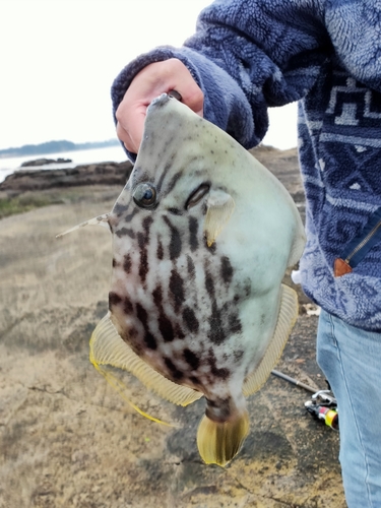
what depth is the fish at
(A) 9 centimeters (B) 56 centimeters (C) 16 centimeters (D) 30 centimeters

(B)

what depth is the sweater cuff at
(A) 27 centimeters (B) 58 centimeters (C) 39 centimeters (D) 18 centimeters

(B)

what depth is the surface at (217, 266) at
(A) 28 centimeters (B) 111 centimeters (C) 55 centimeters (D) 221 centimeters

(C)

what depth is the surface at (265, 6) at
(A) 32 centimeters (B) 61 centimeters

(B)

